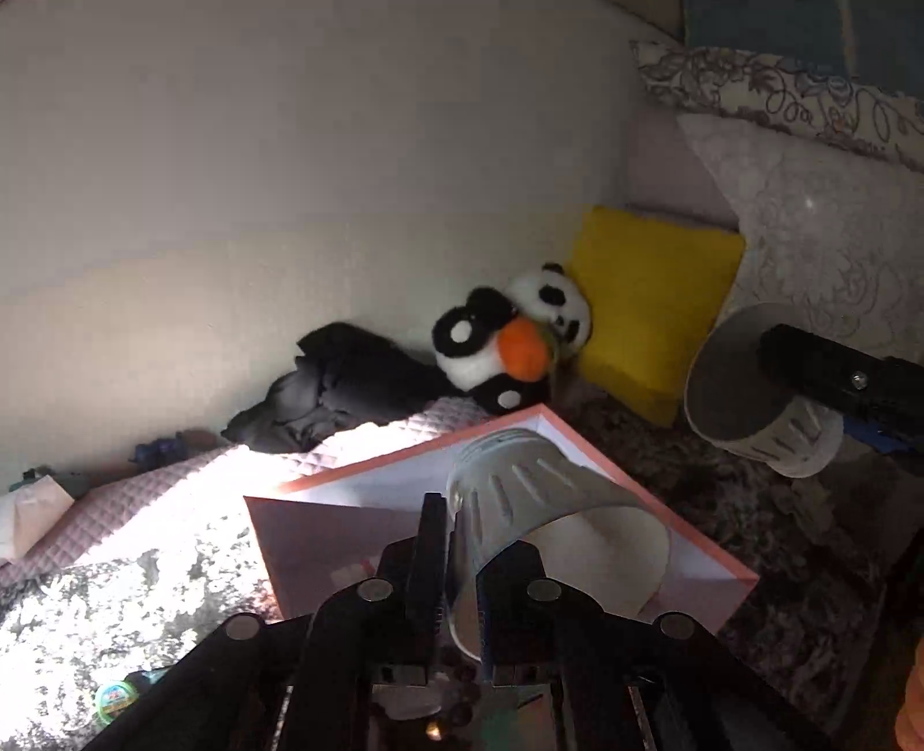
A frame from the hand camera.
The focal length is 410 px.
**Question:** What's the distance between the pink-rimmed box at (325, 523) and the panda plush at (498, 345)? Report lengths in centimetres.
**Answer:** 37.7 centimetres

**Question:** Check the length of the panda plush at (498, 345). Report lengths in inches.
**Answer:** 10.9 inches

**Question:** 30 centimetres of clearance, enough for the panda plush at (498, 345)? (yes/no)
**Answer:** yes

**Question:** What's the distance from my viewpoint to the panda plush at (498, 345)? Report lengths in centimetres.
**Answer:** 63.3 centimetres

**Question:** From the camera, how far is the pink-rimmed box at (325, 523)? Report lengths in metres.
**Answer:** 0.380 metres

